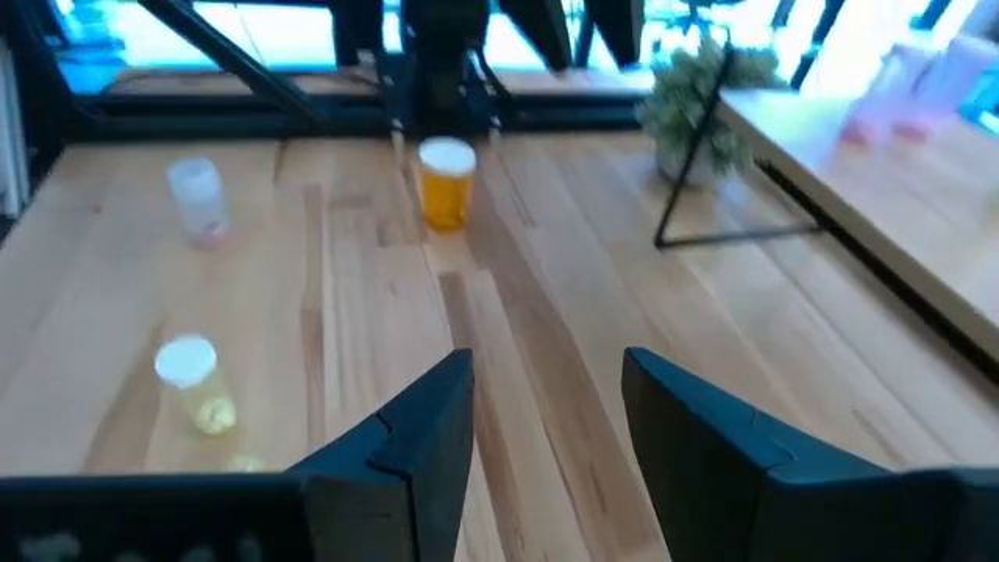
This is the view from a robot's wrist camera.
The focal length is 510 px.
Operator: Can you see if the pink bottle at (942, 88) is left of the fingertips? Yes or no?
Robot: No
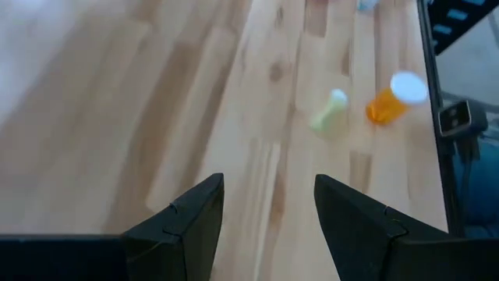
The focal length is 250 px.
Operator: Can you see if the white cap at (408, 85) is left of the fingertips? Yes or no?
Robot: No
